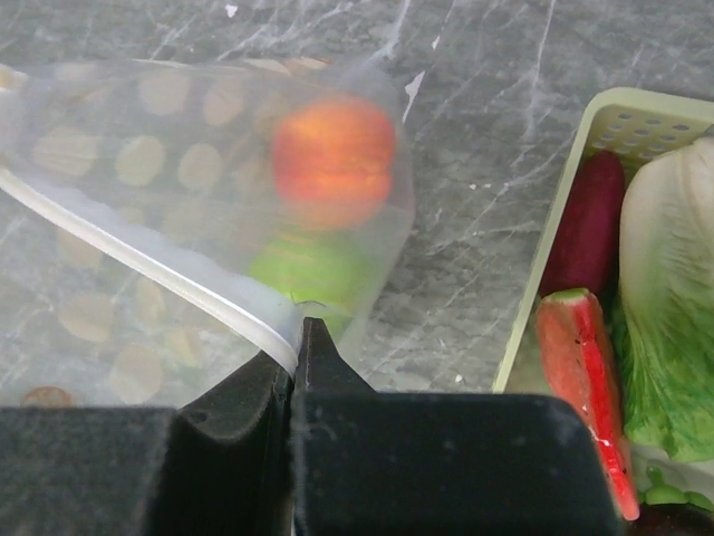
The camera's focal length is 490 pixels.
please estimate depth for the basket located at x=556, y=223
Give it in inches. Tell me briefly.
Estimated at 11.1 inches.
How much distance separates the camera from the lettuce located at x=713, y=313? Give it in inches. Answer in a sentence.
The lettuce located at x=713, y=313 sits about 10.3 inches away.
What distance separates the basket located at x=556, y=223 from the lettuce located at x=713, y=313? Give it in inches. Tell me briefly.
About 3.5 inches apart.
Which has the lower depth value, point x=435, y=489 or point x=367, y=322? Tell me briefly.
point x=435, y=489
Distance from camera to point x=23, y=222: does it exceed 10 inches?
Yes.
From the camera's point of view, is point x=656, y=191 or point x=206, y=356 farther away? Answer in a sentence.
Point x=206, y=356 is the farther one.
Please report the distance between the lens and point x=21, y=264. Give it in inches. Tell me briefly.
About 17.6 inches from the camera.
depth of point x=649, y=458
Give it in inches. Tell me briefly.
13.5 inches from the camera.
